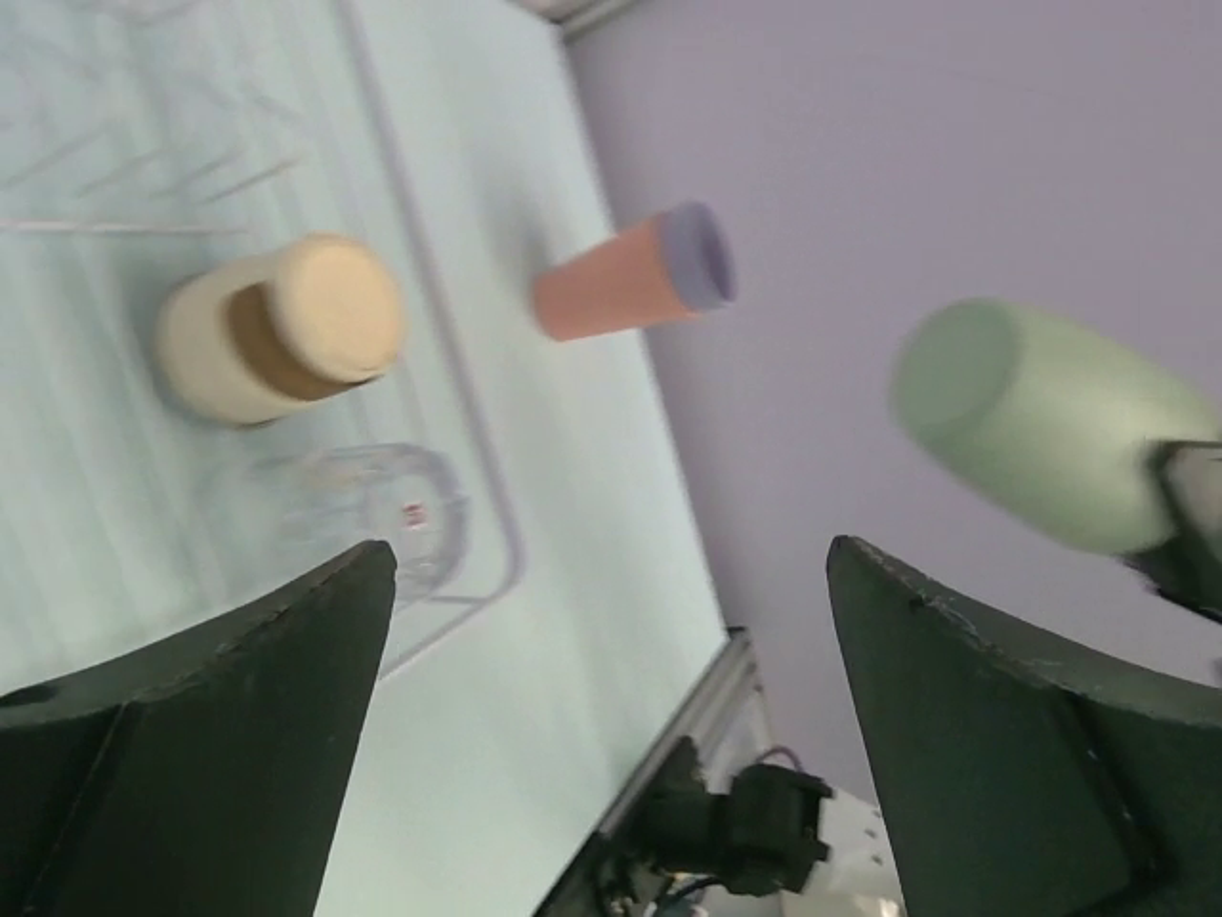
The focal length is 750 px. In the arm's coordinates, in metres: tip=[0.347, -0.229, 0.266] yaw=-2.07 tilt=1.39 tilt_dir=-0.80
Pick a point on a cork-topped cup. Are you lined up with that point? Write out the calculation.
Cork-topped cup: at (289, 331)
Spot straight below the gripper: (35, 640)
Offset right in the image ≈ 0.025 m
Offset up in the image ≈ 0.116 m
Image right, in the arm's axes = (cos(yaw), sin(yaw)) = (cos(-2.07), sin(-2.07)) = (-0.479, -0.878)
Image up, in the arm's axes = (-sin(yaw), cos(yaw)) = (0.878, -0.479)
Move = offset right * image right + offset up * image up = 0.025 * (-0.479, -0.878) + 0.116 * (0.878, -0.479) = (0.090, -0.078) m
New position = tip + move = (0.347, -0.229) + (0.090, -0.078) = (0.437, -0.307) m
Distance to move = sqrt(0.090^2 + (-0.078)^2) = 0.119 m
Lined up (within 0.02 m)? 0.119 >= 0.02, so no
